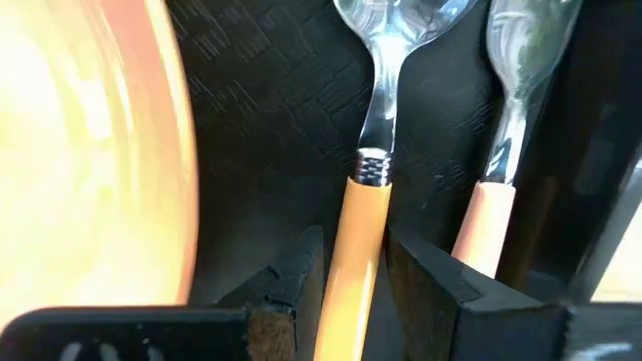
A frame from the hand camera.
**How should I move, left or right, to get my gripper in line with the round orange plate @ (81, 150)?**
Left

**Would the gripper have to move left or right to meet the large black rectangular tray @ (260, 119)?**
Left

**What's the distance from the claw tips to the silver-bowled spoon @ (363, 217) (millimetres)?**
15mm

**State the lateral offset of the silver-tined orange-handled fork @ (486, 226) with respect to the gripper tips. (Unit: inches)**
Right by 1.4in

